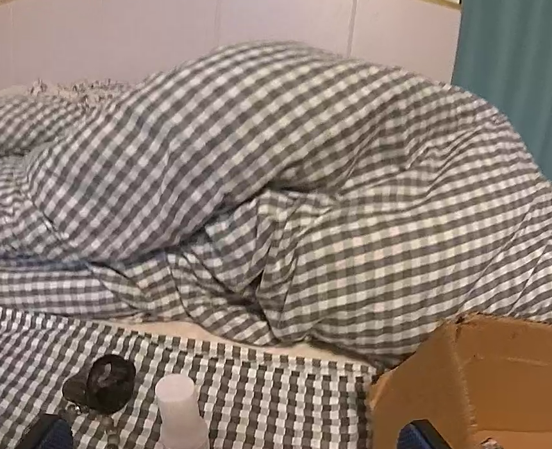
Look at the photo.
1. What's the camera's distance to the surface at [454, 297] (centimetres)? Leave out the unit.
39.3
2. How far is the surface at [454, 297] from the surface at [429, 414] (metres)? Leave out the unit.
0.175
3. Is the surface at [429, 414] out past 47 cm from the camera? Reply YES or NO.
NO
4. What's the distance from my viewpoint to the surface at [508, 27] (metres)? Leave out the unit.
1.057
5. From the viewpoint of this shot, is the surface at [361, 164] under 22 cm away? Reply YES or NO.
NO
